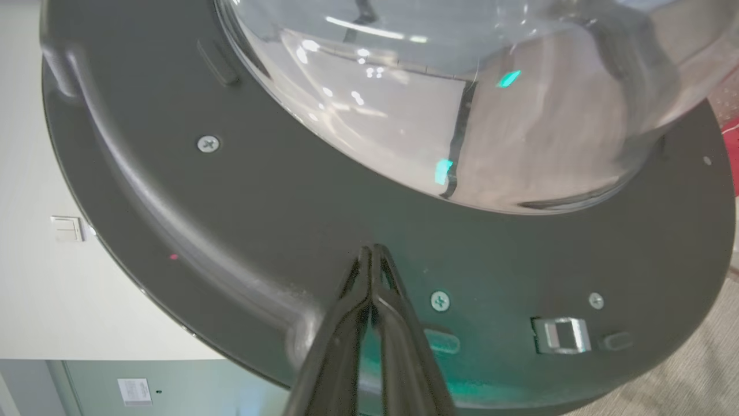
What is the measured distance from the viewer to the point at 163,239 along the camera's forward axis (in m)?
0.092

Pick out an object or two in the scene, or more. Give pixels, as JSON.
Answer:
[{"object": "screw", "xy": [439, 300]}]

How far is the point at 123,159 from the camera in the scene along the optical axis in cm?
9.6

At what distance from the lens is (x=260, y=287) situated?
9.2 centimetres

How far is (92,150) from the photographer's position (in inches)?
3.78

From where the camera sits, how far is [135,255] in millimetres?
90

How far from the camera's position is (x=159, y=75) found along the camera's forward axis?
11.1 cm

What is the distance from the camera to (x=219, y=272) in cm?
9.2
